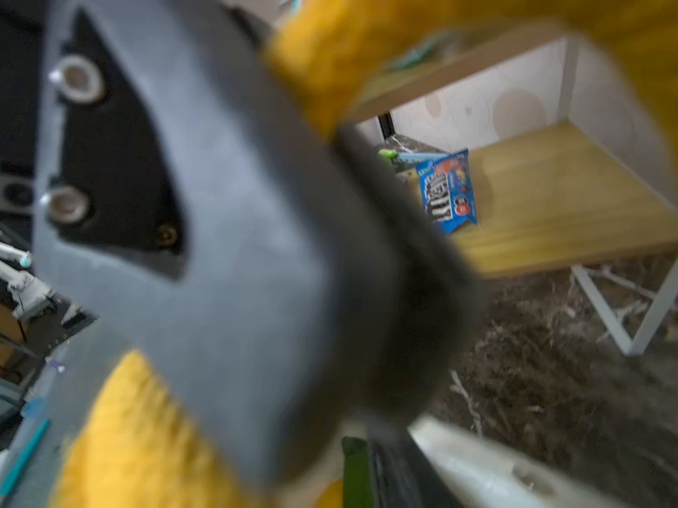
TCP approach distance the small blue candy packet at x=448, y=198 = 0.238 m
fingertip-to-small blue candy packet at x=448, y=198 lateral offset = 0.157 m right
